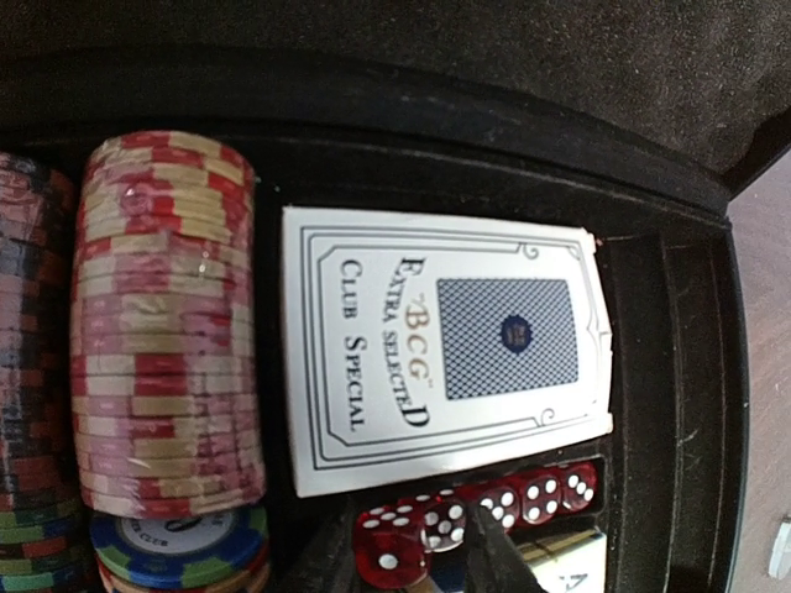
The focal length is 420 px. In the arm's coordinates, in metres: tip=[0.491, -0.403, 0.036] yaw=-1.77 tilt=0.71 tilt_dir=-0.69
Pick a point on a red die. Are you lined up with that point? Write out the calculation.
Red die: pixel (391, 559)
Spot straight below the gripper: (410, 524)
Error right in the image ≈ -0.007 m
Error up in the image ≈ -0.007 m
Image right, in the arm's axes = (cos(yaw), sin(yaw)) = (cos(-1.77), sin(-1.77)) = (-0.198, -0.980)
Image up, in the arm's axes = (-sin(yaw), cos(yaw)) = (0.980, -0.198)
Move = error right × image right + error up × image up = -0.007 × (-0.198, -0.980) + (-0.007) × (0.980, -0.198) = (-0.005, 0.008) m
Goal = tip + move = (0.491, -0.403) + (-0.005, 0.008) = (0.486, -0.395) m
Distance to move = √((-0.005)² + 0.008²) = 0.009 m
Lined up (within 0.02 m)? 0.009 < 0.02, so yes
